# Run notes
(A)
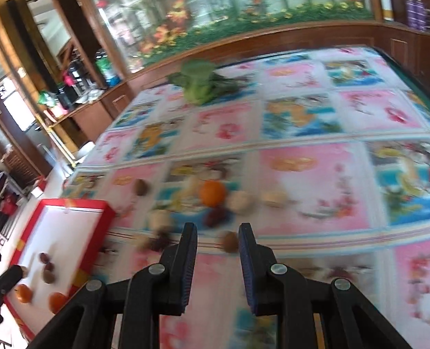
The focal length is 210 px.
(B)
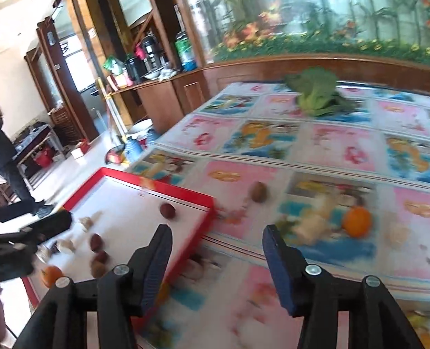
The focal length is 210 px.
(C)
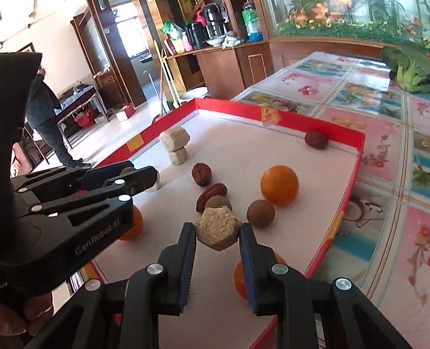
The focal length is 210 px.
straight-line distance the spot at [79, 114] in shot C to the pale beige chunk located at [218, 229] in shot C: 425.9 cm
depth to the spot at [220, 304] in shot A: 16.5 cm
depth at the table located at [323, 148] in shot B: 30.6 cm
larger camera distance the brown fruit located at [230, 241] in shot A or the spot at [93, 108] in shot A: the spot at [93, 108] in shot A
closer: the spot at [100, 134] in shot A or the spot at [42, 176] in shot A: the spot at [100, 134] in shot A
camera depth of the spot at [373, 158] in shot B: 25.5 cm
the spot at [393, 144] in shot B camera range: 26.0 cm
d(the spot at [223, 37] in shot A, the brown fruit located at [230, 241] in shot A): 125.9 cm
